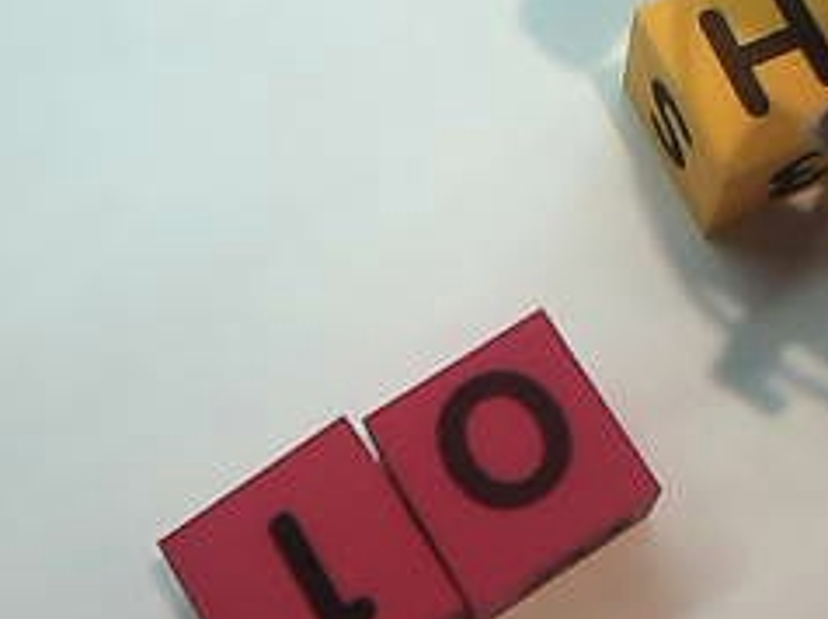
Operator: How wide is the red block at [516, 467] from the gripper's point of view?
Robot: Roughly 5 cm
